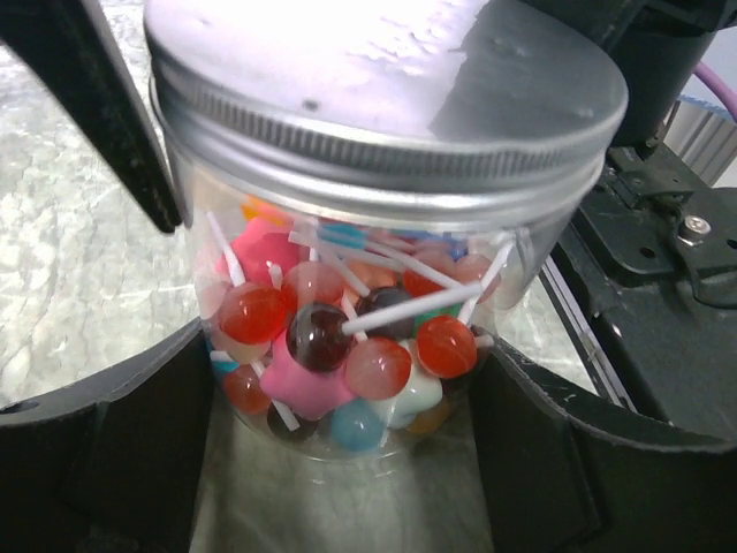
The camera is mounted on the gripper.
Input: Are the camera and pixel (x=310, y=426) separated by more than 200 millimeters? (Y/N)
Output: N
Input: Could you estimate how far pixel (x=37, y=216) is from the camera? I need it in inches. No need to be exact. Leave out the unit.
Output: 8
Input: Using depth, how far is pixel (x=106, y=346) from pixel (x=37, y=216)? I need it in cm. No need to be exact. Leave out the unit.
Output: 8
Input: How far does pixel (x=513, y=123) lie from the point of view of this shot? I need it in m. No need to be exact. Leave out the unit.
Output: 0.06
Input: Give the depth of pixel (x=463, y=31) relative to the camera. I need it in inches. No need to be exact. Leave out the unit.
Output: 3
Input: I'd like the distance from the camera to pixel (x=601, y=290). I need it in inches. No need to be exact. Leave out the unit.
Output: 7
